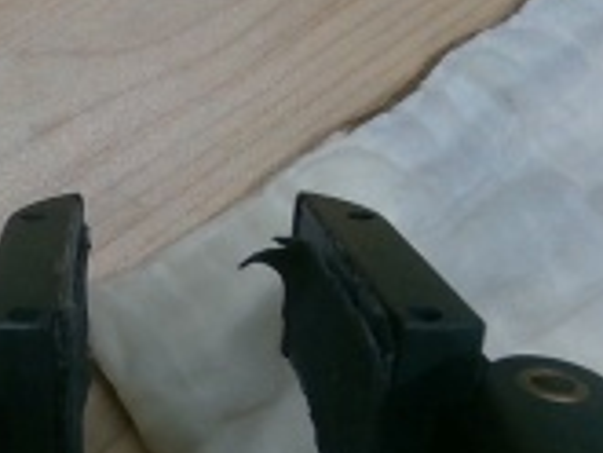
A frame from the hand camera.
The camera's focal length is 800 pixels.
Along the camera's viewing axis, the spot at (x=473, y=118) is 5.6 in out.
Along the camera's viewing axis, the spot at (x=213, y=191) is 4.9 in out.
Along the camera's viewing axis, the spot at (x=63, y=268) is 3.2 in out.
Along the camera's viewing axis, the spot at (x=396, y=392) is 3.1 in out.
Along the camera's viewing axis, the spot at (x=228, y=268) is 4.8 in out.
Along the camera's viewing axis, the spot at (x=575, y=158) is 5.7 in out.
